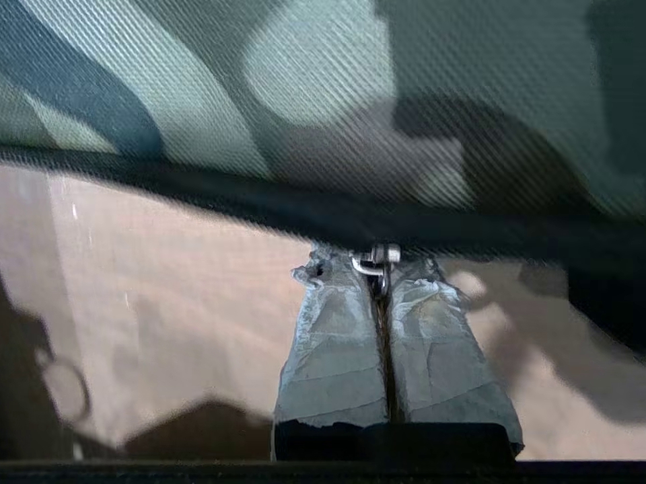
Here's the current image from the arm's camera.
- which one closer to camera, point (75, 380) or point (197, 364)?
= point (197, 364)
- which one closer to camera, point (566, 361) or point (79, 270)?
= point (566, 361)
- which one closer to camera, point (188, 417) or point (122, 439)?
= point (188, 417)
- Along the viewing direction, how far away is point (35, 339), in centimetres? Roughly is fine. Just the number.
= 48
